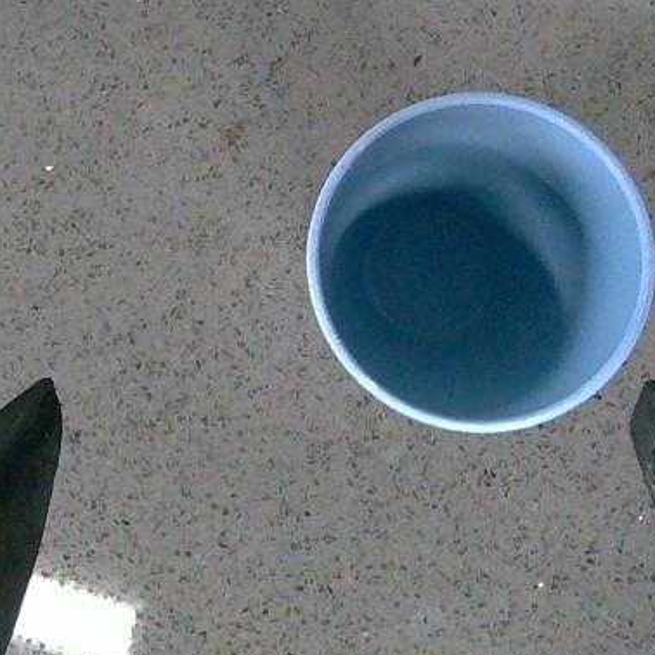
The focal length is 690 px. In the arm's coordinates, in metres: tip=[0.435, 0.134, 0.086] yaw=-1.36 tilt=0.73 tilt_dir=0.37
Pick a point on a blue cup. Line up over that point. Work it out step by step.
Blue cup: at (480, 265)
Spot straight below the gripper: (350, 399)
Offset right in the image ≈ 0.048 m
Offset up in the image ≈ 0.049 m
Image right, in the arm's axes = (cos(yaw), sin(yaw)) = (cos(-1.36), sin(-1.36)) = (0.209, -0.978)
Image up, in the arm's axes = (-sin(yaw), cos(yaw)) = (0.978, 0.209)
Move = offset right × image right + offset up × image up = 0.048 × (0.209, -0.978) + 0.049 × (0.978, 0.209) = (0.058, -0.037) m
New position = tip + move = (0.435, 0.134) + (0.058, -0.037) = (0.493, 0.097) m
Distance to move = √(0.058² + (-0.037)²) = 0.069 m
Lined up before the move (within 0.02 m)? 0.069 ≥ 0.02, so no
